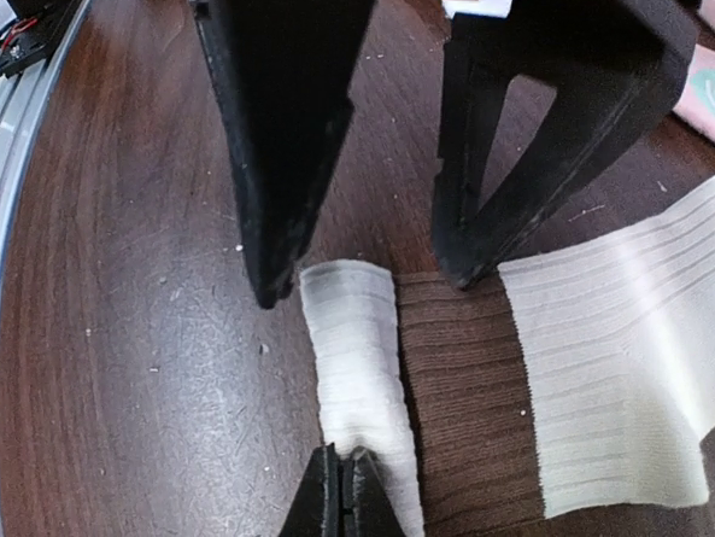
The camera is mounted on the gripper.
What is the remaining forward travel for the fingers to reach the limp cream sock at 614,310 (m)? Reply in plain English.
Looking down the gripper's axis, the fingertips are behind the limp cream sock at 614,310 by 0.029 metres.
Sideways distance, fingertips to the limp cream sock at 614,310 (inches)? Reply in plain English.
The side offset from the fingertips to the limp cream sock at 614,310 works out to 3.4 inches right.
